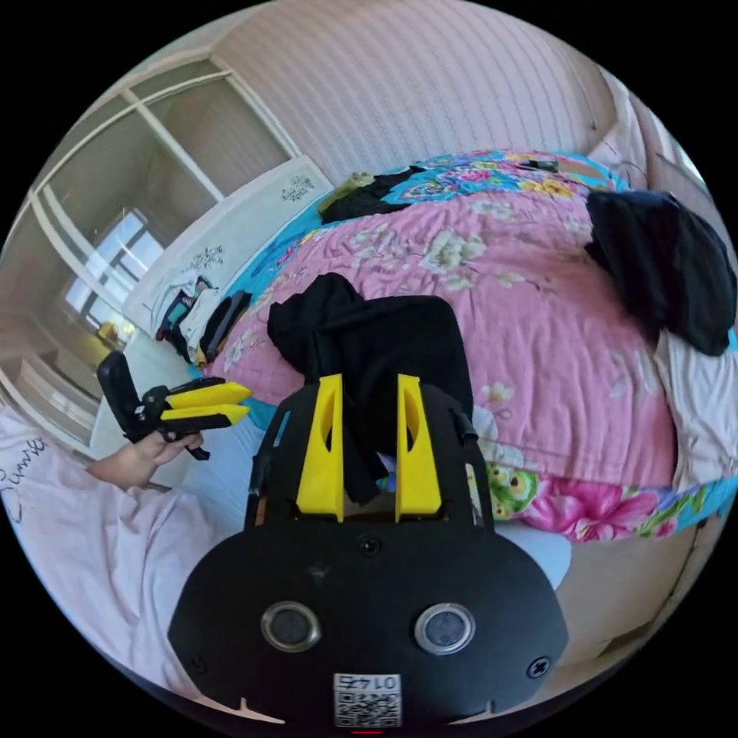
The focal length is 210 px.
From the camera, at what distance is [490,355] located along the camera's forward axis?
328 millimetres

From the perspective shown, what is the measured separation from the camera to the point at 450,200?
0.667 metres

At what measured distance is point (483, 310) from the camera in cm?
37.3

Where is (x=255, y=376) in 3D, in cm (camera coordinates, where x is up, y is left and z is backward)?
(0.4, 34.8, -61.1)

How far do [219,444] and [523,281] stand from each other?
829mm

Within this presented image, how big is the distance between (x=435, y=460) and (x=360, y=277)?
2.089ft

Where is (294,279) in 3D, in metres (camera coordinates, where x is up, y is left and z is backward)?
(0.413, 0.311, -0.823)

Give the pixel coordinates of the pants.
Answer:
(377, 338)

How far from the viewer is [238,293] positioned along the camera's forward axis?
0.940 m

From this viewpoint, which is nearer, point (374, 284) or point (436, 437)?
point (436, 437)

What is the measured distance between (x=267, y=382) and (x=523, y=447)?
607 mm

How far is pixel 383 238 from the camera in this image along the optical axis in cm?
68.5

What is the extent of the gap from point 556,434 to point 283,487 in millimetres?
342

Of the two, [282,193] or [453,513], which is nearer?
[453,513]

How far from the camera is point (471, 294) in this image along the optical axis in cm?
40.4

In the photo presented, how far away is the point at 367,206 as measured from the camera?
0.961 meters

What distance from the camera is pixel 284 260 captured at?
109.0cm

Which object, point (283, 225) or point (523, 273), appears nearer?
point (523, 273)
